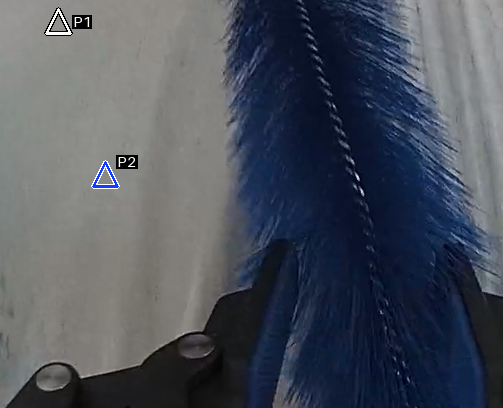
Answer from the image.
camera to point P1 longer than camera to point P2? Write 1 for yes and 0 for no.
1
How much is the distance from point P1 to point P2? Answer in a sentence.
Going straight from point P1 to point P2 covers 114 millimetres.
